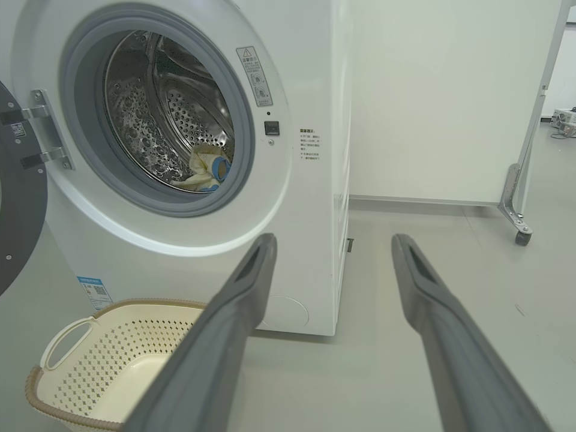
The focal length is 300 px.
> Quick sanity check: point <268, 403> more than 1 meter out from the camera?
No
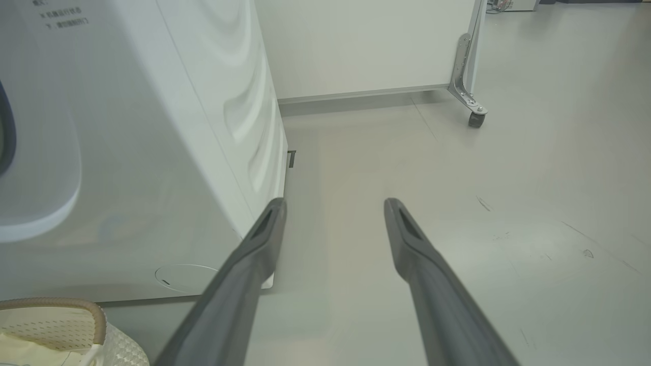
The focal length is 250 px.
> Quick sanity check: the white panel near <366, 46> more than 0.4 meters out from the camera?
Yes
